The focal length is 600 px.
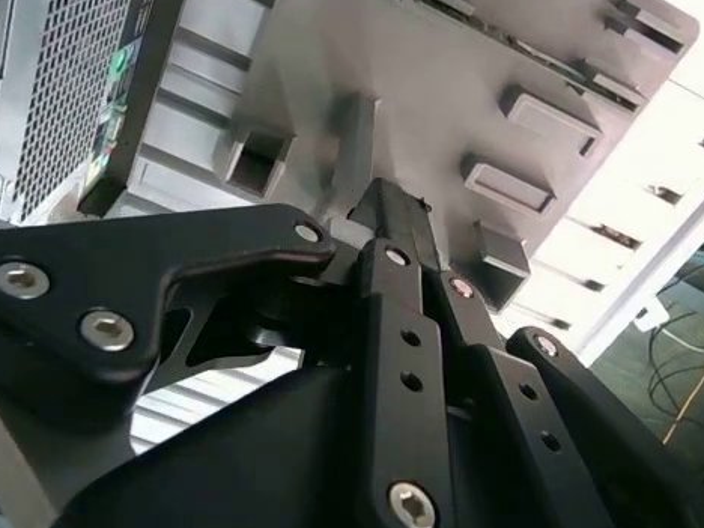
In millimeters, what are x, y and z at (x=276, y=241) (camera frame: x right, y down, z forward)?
(-14, -4, 110)

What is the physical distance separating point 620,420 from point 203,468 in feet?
0.253

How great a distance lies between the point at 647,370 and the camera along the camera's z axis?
1.555 m

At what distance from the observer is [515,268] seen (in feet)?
1.192

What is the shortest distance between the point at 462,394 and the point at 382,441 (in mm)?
36

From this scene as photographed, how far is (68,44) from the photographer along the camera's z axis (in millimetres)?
228

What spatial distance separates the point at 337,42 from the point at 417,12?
0.047 m

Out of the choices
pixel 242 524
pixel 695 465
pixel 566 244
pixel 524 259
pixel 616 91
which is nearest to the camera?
pixel 242 524

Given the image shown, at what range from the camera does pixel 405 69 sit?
13.25 inches

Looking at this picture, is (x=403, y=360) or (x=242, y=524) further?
(x=403, y=360)

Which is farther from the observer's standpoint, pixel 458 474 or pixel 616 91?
pixel 616 91

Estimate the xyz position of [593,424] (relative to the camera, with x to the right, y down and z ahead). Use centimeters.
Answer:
(4.3, 2.9, 10.8)

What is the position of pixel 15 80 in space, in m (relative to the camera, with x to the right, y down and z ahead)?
(-0.111, -0.061, 0.193)

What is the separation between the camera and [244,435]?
7.4cm

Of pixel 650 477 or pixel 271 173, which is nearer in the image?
pixel 650 477

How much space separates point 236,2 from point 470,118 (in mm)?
148

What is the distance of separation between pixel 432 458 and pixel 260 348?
1.95 inches

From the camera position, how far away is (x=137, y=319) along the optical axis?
0.078 m

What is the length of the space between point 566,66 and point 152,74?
0.231 meters

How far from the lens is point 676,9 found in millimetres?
313

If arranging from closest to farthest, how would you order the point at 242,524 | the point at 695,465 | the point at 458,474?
the point at 242,524 < the point at 458,474 < the point at 695,465

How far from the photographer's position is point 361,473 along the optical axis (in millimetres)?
68

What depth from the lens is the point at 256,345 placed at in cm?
11.4
